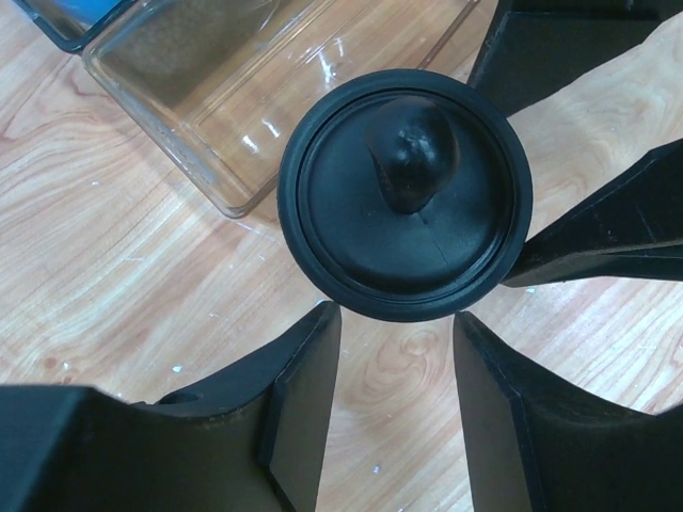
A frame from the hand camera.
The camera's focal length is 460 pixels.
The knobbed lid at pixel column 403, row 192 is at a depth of 8 cm.
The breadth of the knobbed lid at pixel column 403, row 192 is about 6 cm.
